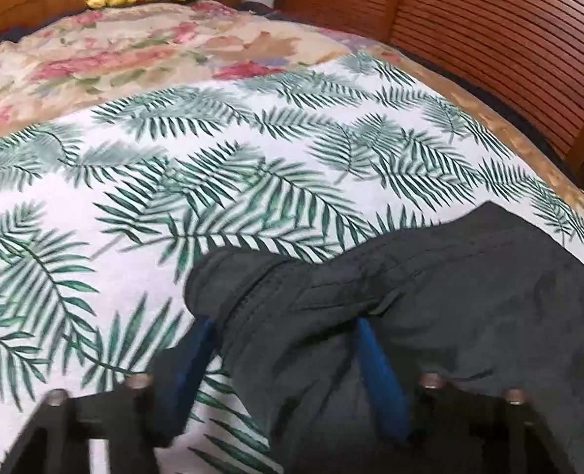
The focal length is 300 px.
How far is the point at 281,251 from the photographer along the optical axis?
19.9 centimetres

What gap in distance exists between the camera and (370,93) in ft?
1.413

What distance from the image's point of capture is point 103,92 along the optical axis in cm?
35.7

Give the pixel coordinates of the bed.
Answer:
(92, 192)

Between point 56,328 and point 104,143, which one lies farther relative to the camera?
point 104,143

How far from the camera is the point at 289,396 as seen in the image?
0.365 ft

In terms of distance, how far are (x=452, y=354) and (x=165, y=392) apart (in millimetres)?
152

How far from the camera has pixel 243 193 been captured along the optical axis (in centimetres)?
23.5

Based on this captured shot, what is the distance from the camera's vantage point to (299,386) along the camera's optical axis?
113 millimetres

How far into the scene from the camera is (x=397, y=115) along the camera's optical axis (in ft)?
1.269

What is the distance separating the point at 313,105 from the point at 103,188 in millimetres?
280

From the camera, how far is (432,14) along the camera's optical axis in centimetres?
63.6

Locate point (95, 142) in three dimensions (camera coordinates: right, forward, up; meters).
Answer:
(-0.207, 0.260, 0.102)

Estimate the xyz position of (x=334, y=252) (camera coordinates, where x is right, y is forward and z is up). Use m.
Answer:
(0.029, 0.207, -0.011)

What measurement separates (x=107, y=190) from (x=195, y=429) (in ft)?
0.639

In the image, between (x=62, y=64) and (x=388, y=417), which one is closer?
(x=388, y=417)

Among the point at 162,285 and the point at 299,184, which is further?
the point at 299,184

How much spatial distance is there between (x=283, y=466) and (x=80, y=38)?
1.246 metres
